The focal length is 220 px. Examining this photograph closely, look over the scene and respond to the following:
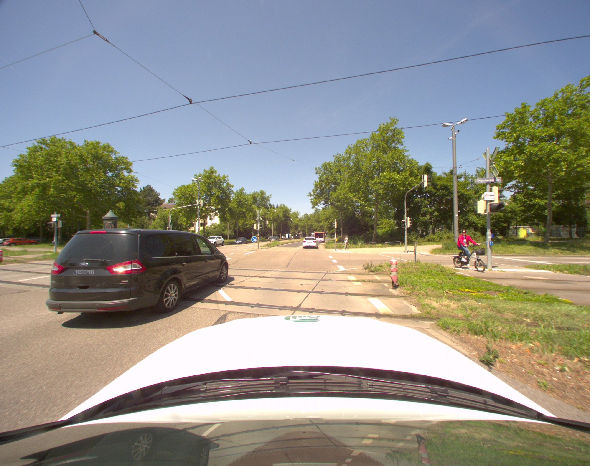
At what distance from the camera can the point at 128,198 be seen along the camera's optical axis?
125ft

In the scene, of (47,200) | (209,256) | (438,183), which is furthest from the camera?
(47,200)

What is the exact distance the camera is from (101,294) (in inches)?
126

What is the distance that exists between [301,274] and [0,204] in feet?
235

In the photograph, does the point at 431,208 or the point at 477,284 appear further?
the point at 431,208

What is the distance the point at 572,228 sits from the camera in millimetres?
27632

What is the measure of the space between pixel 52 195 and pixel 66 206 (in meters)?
3.97

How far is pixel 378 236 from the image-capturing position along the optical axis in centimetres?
3285

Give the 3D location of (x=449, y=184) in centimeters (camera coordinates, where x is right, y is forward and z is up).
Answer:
(1855, 2725, 578)

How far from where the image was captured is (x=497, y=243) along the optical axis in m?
21.5

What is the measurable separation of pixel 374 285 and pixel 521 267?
8275 mm

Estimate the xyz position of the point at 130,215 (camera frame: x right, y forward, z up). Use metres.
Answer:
(-28.54, 37.39, 2.74)

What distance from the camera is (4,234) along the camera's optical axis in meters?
65.8

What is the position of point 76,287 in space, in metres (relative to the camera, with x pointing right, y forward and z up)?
(-3.17, 3.14, -0.79)

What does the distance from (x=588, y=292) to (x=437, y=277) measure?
11.0 feet

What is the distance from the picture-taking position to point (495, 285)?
615cm

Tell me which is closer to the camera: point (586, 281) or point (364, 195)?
point (586, 281)

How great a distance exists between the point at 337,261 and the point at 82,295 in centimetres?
1121

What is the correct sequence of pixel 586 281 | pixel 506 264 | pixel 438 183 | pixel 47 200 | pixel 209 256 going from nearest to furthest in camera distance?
pixel 209 256 → pixel 586 281 → pixel 506 264 → pixel 438 183 → pixel 47 200

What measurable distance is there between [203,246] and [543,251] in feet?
81.0

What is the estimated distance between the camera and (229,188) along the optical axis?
4468 centimetres

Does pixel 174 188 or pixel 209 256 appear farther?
pixel 174 188

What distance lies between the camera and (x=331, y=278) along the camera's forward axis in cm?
782
